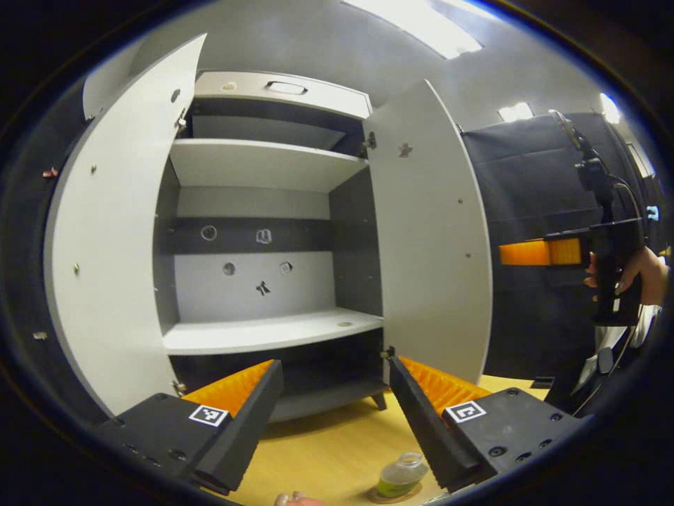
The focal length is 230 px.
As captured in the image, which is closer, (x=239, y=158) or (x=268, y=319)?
(x=239, y=158)

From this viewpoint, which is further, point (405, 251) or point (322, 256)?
point (322, 256)

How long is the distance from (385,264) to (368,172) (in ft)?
0.903

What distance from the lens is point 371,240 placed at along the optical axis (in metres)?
0.545

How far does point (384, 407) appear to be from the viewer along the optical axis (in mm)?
479

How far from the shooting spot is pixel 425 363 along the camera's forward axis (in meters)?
0.368

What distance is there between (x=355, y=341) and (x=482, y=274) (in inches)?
17.12

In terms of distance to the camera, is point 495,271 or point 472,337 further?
point 495,271

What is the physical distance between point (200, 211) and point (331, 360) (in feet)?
2.172

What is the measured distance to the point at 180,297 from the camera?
50.3cm

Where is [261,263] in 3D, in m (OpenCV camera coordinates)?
(-0.220, 0.033, 0.628)

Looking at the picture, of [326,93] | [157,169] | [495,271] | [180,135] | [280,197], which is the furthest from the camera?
[495,271]

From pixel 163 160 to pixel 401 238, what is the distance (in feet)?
1.613

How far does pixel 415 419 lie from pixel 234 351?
336 millimetres

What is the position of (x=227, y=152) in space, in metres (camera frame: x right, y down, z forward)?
(-0.240, -0.255, 0.410)

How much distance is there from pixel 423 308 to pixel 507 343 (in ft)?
2.812

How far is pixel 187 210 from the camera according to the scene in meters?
0.533

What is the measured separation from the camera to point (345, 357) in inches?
25.59

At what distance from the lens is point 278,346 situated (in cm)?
36.2

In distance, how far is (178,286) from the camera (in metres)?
0.504

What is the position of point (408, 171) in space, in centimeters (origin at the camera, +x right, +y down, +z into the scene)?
(14.3, -18.6, 40.7)

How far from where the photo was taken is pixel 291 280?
66.7cm

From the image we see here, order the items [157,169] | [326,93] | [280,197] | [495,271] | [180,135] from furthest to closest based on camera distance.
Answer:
1. [495,271]
2. [280,197]
3. [326,93]
4. [180,135]
5. [157,169]
